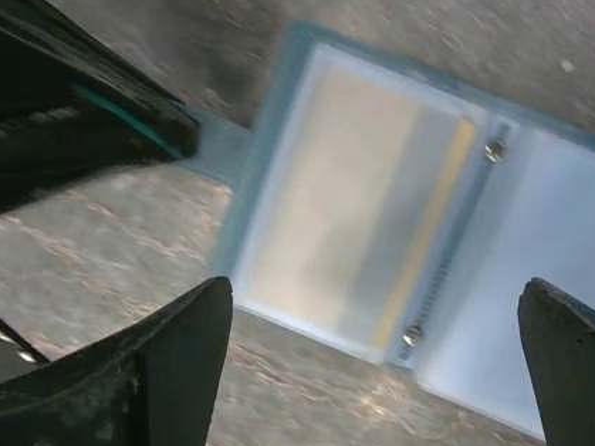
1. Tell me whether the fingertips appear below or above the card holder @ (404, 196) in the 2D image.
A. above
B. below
B
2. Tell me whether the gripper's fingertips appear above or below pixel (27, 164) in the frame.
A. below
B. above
A
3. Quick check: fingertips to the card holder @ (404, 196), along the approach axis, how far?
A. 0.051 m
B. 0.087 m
A
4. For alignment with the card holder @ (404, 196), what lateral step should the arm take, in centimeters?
Right: 1.1 cm
